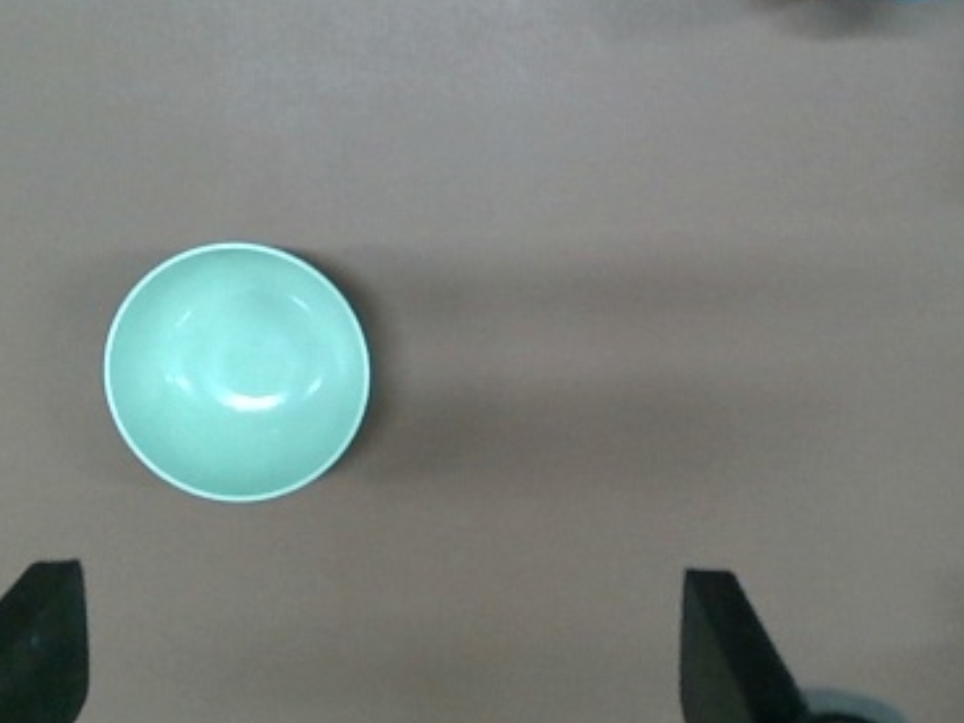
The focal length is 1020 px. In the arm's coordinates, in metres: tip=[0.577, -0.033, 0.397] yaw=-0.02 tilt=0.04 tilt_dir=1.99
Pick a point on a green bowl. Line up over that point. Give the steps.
Green bowl: at (234, 349)
Going straight down, the gripper lands at: (445, 270)
Offset right in the image ≈ -0.118 m
Offset up in the image ≈ -0.043 m
Image right, in the arm's axes = (cos(yaw), sin(yaw)) = (cos(-0.02), sin(-0.02)) = (1.000, -0.020)
Image up, in the arm's axes = (-sin(yaw), cos(yaw)) = (0.020, 1.000)
Move = offset right * image right + offset up * image up = -0.118 * (1.000, -0.020) + (-0.043) * (0.020, 1.000) = (-0.119, -0.041) m
New position = tip + move = (0.577, -0.033) + (-0.119, -0.041) = (0.458, -0.074) m
Length of the move = sqrt((-0.119)^2 + (-0.041)^2) = 0.126 m
Lined up to begin with (within 0.02 m)? 0.126 >= 0.02, so no
